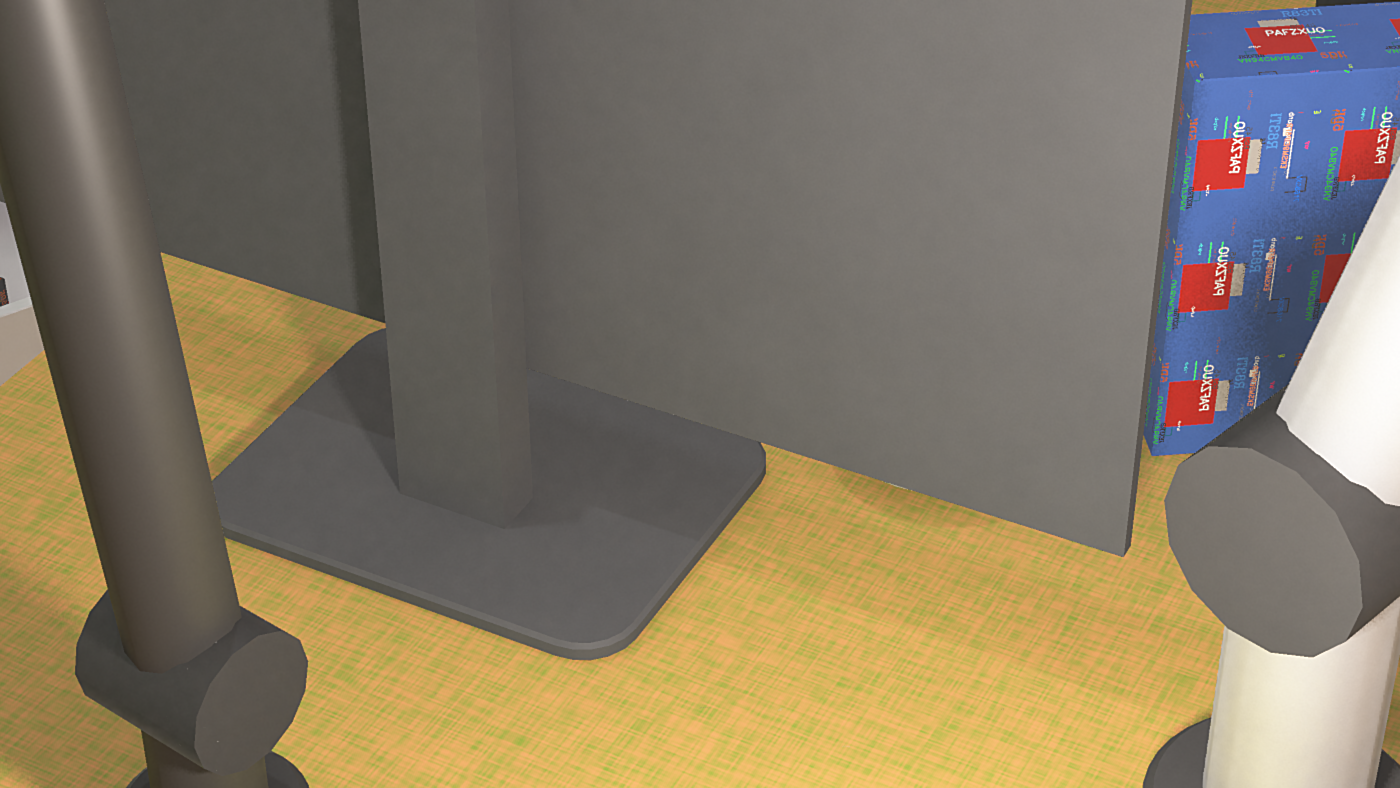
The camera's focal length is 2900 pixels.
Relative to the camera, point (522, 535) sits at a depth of 129 centimeters.
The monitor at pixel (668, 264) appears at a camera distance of 119 centimeters.
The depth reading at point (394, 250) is 123 centimeters.
